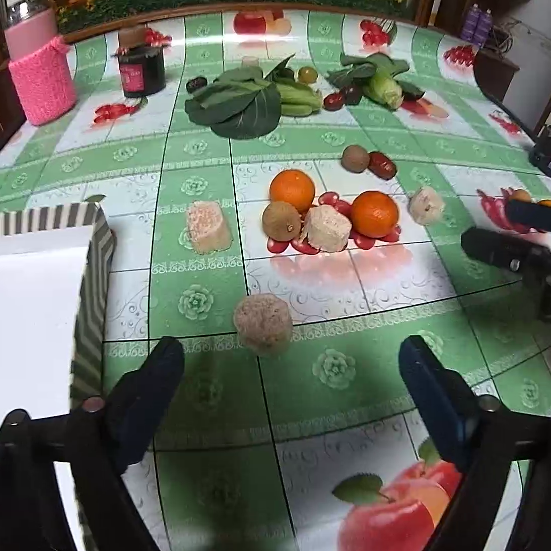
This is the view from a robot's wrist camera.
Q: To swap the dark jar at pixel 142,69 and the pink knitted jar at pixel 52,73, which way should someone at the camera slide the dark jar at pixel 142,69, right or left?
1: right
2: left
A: 2
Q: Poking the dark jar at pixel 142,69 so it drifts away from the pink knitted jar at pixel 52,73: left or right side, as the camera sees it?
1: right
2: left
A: 2
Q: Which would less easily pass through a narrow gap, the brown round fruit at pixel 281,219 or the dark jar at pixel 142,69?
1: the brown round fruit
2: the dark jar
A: 2
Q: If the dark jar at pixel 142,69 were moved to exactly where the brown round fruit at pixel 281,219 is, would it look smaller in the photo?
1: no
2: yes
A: 1
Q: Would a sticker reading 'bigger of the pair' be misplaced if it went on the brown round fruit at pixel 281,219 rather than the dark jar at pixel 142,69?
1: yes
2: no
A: 1
